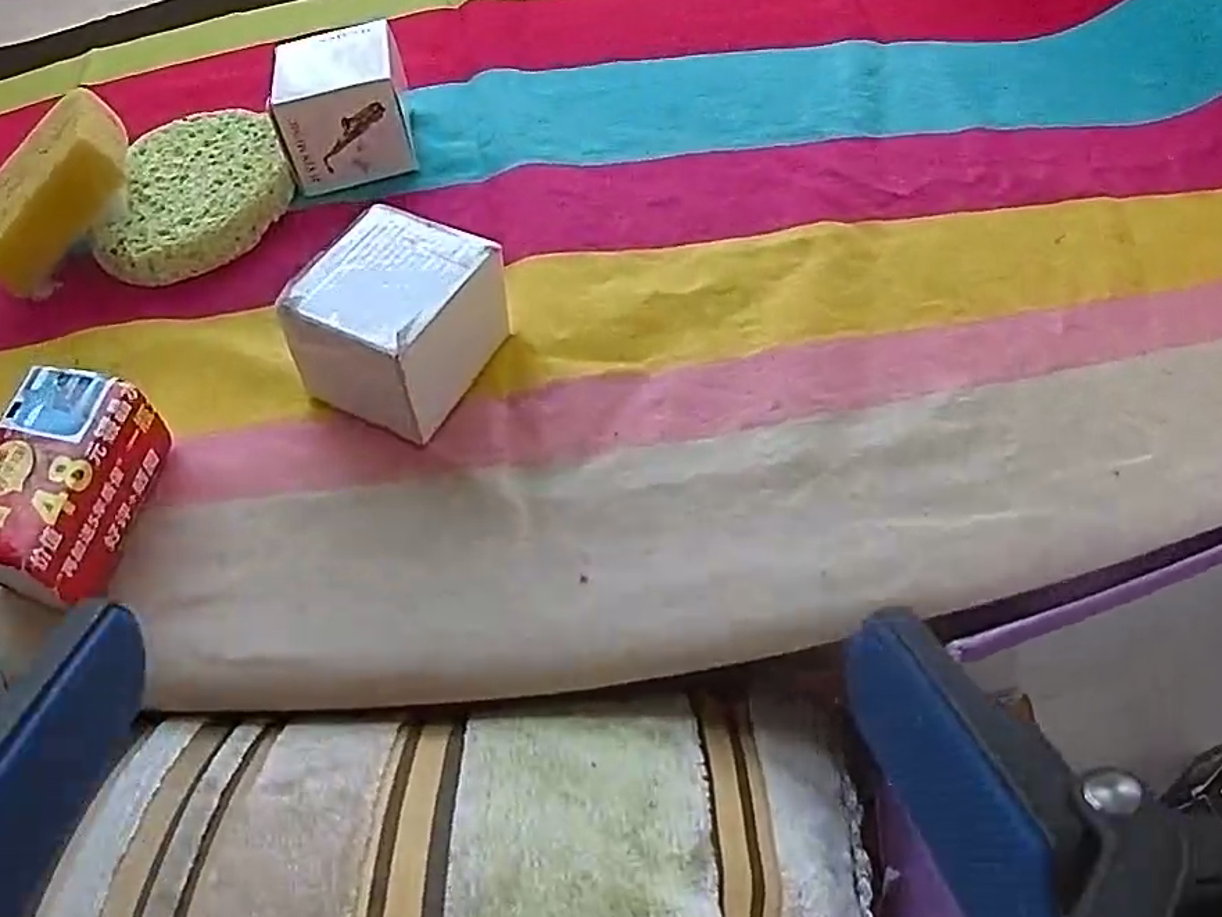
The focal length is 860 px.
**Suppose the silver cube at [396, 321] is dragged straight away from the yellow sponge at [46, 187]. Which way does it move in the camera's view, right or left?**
right

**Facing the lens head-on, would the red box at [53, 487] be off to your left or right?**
right

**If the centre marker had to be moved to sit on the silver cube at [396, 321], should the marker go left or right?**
left

